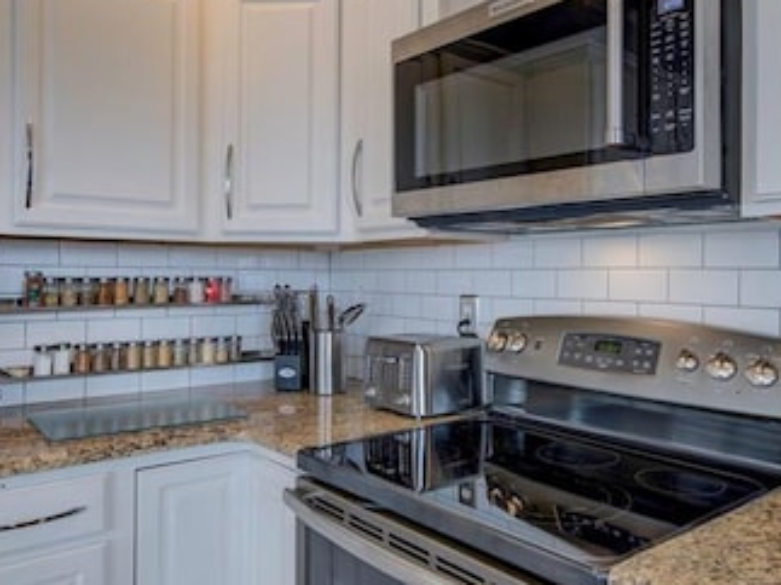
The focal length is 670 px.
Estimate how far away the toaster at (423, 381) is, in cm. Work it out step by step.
Edges: (363, 376), (483, 376)
Real size: about 32.4 cm
Size in pixels = 483 - 363 = 120 px
Distance from the camera = focal length * real size / size in pixels = 670 * 32.4 / 120 = 180.9 cm
